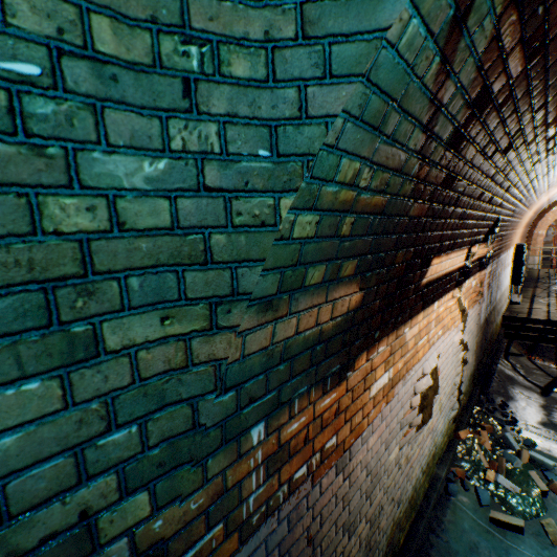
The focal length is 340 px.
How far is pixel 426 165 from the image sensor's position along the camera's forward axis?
1.58 m

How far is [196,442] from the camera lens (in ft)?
3.13

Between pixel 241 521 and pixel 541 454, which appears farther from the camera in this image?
pixel 541 454

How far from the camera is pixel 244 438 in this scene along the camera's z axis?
1.12 m

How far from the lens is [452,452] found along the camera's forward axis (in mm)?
3946

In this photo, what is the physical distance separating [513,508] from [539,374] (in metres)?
4.77

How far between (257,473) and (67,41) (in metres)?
1.33

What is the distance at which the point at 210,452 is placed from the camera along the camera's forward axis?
1.00m

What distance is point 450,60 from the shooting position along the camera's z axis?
114 cm

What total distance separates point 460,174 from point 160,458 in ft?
7.14

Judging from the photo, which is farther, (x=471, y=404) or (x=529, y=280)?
(x=529, y=280)

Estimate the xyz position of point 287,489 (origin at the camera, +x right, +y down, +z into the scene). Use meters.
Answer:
(0.04, 0.90, 1.37)

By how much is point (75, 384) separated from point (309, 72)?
949 mm

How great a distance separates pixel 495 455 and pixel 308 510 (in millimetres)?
4190

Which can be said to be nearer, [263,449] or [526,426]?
[263,449]

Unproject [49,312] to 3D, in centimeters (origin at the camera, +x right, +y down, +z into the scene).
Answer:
(-47, 7, 73)

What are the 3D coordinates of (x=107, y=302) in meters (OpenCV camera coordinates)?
(-0.39, 0.06, 0.80)

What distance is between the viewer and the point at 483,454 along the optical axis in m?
4.15

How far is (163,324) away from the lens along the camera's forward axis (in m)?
0.89

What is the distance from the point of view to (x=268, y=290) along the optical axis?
3.44ft

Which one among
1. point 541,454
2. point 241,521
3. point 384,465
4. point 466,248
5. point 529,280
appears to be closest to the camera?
point 241,521

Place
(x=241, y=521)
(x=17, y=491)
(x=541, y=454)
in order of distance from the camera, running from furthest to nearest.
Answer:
1. (x=541, y=454)
2. (x=241, y=521)
3. (x=17, y=491)

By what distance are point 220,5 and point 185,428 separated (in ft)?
3.59
